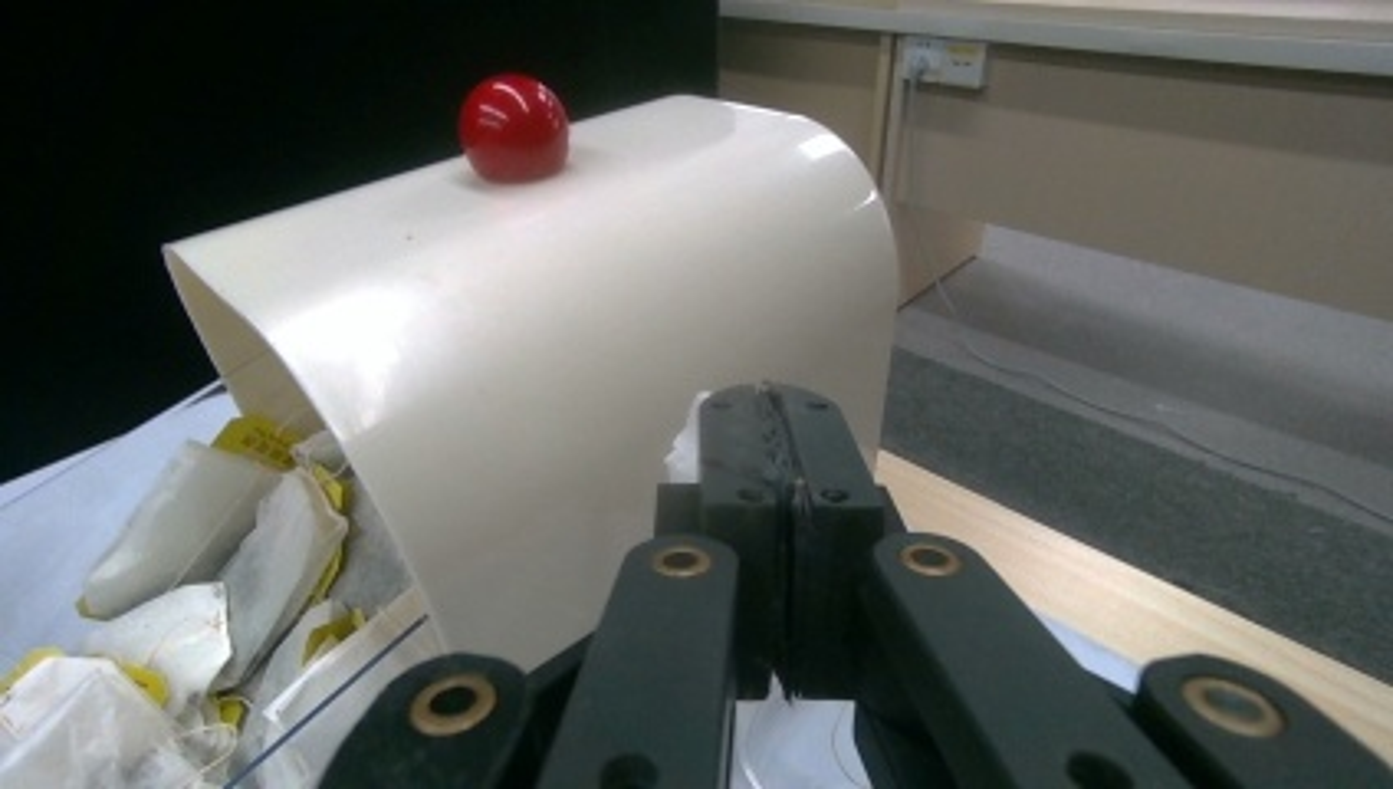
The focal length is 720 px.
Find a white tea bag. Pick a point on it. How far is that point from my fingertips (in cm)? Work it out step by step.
Where the fingertips would meet: at (751, 435), depth ~ 11.2 cm
White tea bag: at (192, 521), depth ~ 19.3 cm
Forward = object depth - fingertip depth = 19.3 - 11.2 = 8.1 cm
Right of the fingertips ~ -14.6 cm
Down from the fingertips ~ 2.8 cm
Straight-line distance = sqrt(forward**2 + right**2 + down**2) = sqrt(8.1**2 + (-14.6)**2 + 2.8**2) = 16.9 cm
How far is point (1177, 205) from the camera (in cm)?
128.2
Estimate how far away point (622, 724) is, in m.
0.050
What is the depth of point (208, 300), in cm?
18.3
